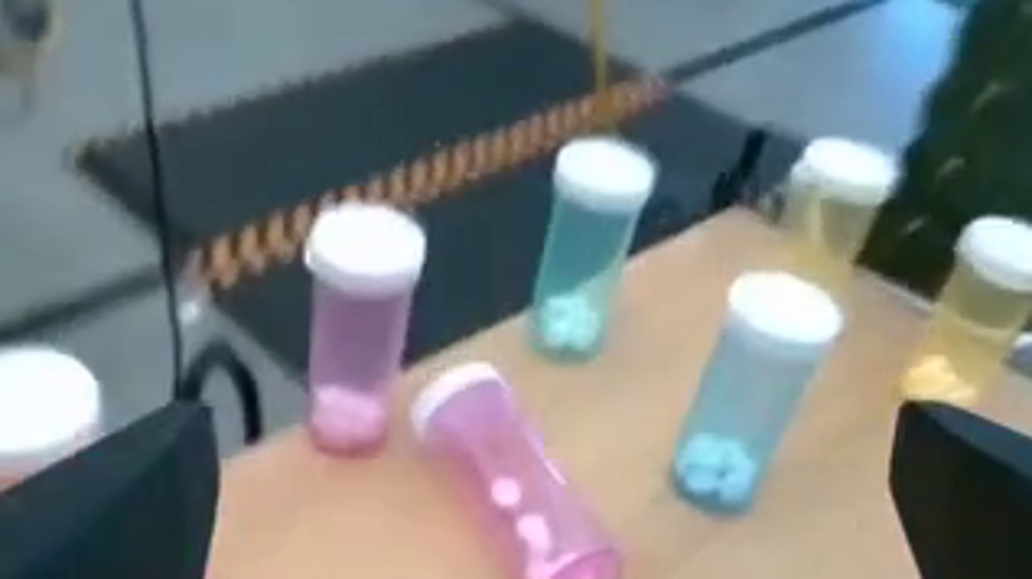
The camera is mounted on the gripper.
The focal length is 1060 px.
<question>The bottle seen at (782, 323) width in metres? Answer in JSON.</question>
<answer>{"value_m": 0.022}</answer>
